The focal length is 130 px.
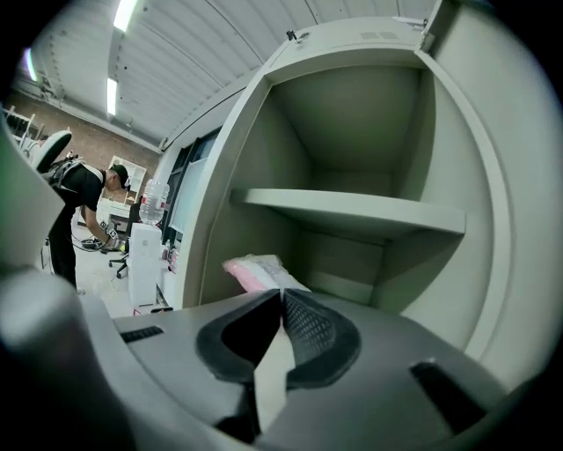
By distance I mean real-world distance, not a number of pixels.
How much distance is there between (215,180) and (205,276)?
0.124 m

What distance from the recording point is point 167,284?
107.6 cm

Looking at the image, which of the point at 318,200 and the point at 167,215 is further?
the point at 167,215

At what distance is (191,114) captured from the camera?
1846mm

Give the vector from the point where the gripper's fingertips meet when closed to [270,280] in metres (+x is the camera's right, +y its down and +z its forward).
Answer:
(-0.004, 0.006, 0.023)

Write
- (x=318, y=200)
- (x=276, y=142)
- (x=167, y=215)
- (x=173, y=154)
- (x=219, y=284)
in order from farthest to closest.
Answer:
1. (x=173, y=154)
2. (x=167, y=215)
3. (x=276, y=142)
4. (x=219, y=284)
5. (x=318, y=200)

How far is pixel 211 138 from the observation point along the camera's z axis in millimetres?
2042

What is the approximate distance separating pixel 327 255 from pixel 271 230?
9.65 inches

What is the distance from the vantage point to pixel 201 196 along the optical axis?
0.138 m

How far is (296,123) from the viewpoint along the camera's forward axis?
0.954 feet

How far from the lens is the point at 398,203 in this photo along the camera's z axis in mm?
94

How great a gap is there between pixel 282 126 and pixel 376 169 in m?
0.347

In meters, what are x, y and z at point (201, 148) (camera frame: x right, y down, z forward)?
(-1.591, -1.488, 2.196)

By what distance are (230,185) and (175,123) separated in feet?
12.017

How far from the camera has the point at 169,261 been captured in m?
1.407

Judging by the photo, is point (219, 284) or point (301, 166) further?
point (301, 166)

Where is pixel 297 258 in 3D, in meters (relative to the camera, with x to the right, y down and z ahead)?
(0.062, 0.132, 0.487)

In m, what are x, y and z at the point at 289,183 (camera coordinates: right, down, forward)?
(0.023, -0.108, 0.350)

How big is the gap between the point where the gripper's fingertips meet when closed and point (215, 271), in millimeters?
112

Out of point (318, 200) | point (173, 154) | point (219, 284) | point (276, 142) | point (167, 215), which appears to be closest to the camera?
point (318, 200)

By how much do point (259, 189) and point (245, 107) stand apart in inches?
4.92

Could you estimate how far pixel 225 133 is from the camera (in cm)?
14.9

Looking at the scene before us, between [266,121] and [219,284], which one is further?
[266,121]

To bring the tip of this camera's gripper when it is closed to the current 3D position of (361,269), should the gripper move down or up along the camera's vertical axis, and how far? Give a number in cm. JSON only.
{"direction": "down", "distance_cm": 9.5}

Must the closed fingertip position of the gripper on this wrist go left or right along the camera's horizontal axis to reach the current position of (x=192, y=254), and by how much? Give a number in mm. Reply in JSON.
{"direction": "left", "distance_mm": 95}

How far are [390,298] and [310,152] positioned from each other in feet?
1.509

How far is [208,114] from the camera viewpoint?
1606 mm
